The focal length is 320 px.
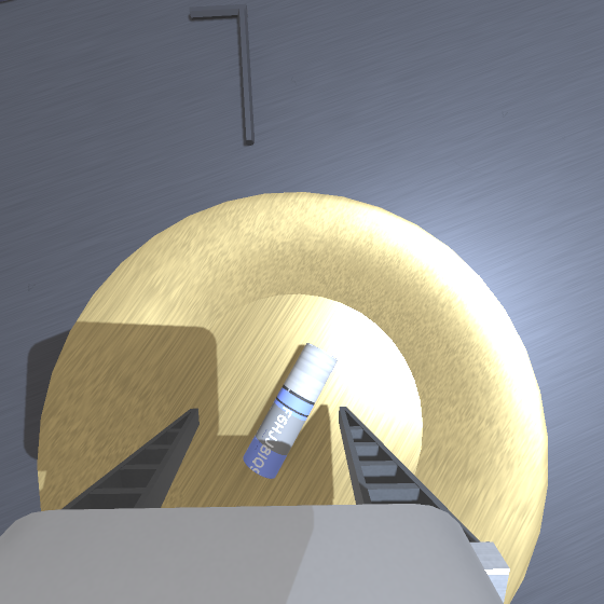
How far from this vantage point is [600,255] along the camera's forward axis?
5.82 inches

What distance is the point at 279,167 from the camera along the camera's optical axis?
0.505 ft

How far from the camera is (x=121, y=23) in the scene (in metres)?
0.167

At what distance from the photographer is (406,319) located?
5.28 inches

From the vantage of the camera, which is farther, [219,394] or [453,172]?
[453,172]

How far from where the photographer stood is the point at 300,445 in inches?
5.09

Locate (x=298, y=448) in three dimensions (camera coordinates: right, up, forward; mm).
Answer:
(-2, -59, 129)

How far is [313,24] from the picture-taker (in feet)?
0.550

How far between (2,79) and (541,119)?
0.270 metres

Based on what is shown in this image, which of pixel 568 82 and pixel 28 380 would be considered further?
pixel 568 82

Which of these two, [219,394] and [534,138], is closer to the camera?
[219,394]

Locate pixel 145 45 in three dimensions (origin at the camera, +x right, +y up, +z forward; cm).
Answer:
(-8.1, 13.2, 16.5)

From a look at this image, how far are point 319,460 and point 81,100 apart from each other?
0.666ft

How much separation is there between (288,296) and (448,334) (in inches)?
2.66

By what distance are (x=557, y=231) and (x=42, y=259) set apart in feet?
0.779

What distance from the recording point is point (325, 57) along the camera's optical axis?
0.539 ft

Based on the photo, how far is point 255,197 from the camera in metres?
0.131
